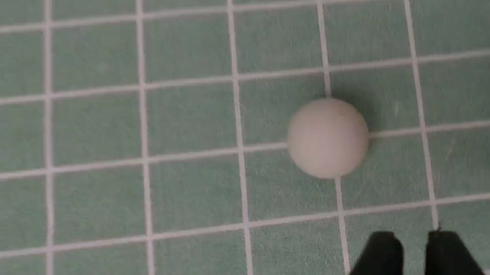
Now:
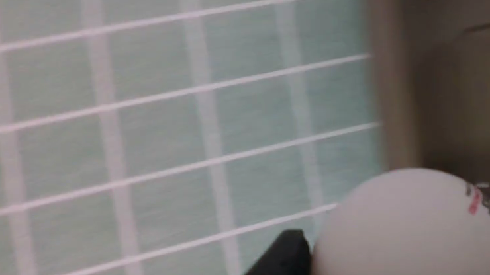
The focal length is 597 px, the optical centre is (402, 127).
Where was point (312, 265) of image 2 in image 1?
on the gripper
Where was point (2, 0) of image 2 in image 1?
out of view
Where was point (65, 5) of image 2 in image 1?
out of view
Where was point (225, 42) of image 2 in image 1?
out of view
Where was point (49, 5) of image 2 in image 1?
out of view
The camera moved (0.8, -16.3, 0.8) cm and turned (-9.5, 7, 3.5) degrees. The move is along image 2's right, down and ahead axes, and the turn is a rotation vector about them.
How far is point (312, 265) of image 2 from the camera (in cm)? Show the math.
Match in image 1: it moves with the camera, so can't triangulate
Depth by eye: about 10.5 cm
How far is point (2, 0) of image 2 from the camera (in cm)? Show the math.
Match in image 1: out of view, so can't triangulate
Depth by eye: about 29.3 cm
